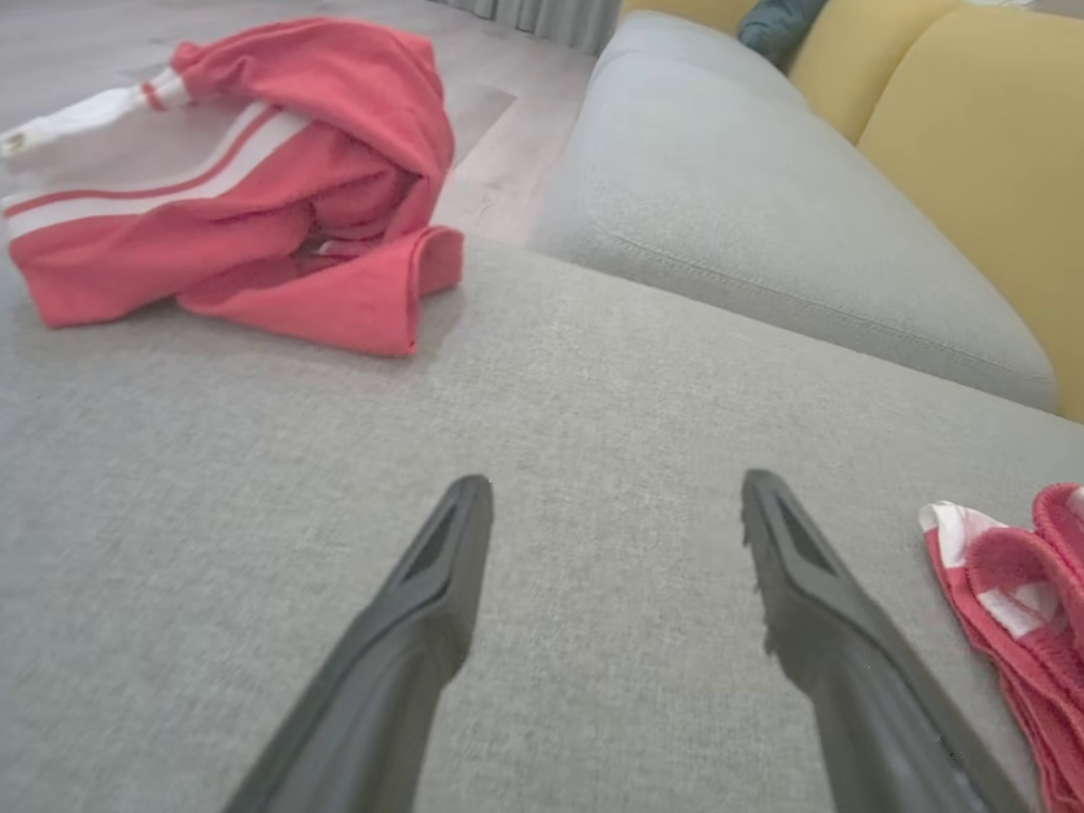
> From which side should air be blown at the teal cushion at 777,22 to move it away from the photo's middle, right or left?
Left
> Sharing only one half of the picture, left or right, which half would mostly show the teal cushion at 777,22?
Right
